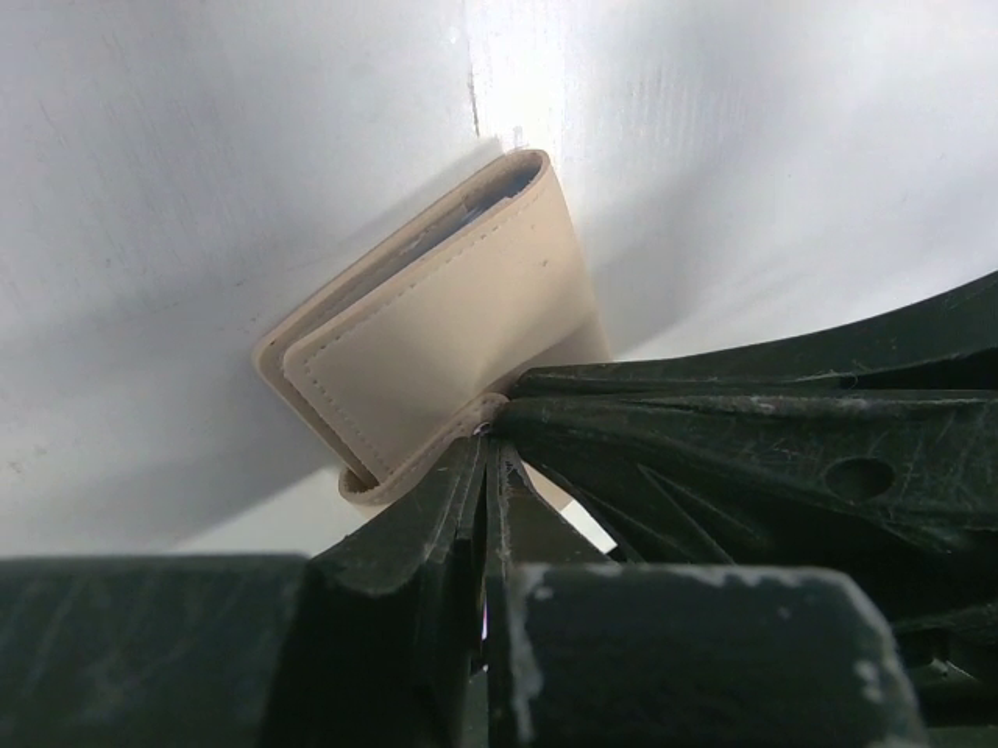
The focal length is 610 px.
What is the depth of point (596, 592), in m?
0.033
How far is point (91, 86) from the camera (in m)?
0.091
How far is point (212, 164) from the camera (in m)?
0.106
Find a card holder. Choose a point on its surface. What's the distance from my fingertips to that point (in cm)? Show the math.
Where the fingertips would meet: pixel (486, 446), depth ≈ 15.0 cm
Card holder: pixel (445, 337), depth ≈ 13.4 cm
Forward = object depth - fingertip depth = 13.4 - 15.0 = -1.6 cm
Right of the fingertips ≈ -0.9 cm
Down from the fingertips ≈ -2.5 cm
Straight-line distance = √(forward² + right² + down²) = √((-1.6)² + (-0.9)² + (-2.5)²) = 3.1 cm
